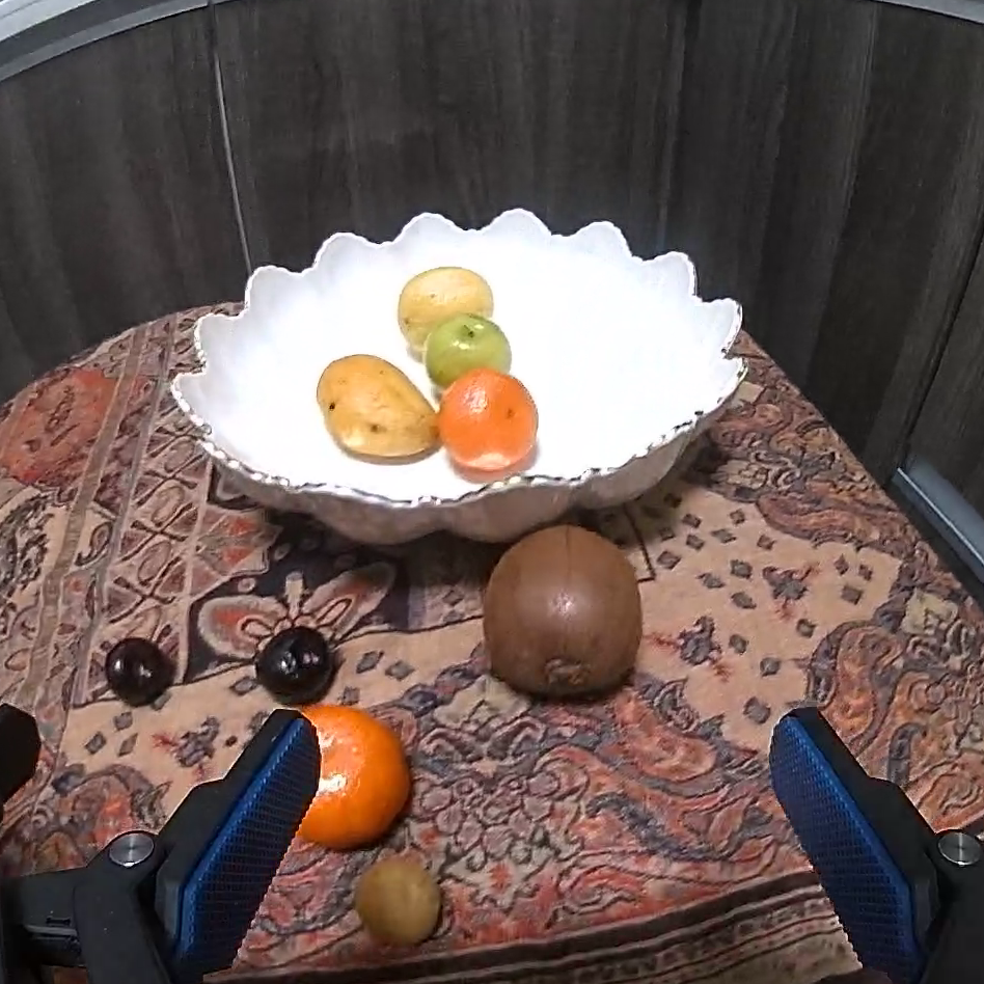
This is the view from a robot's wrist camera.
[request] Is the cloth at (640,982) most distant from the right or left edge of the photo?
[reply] left
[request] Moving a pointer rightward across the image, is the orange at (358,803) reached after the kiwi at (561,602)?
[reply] no
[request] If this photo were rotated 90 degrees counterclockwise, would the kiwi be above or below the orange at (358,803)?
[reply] above
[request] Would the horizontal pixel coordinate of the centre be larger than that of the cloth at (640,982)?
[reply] no
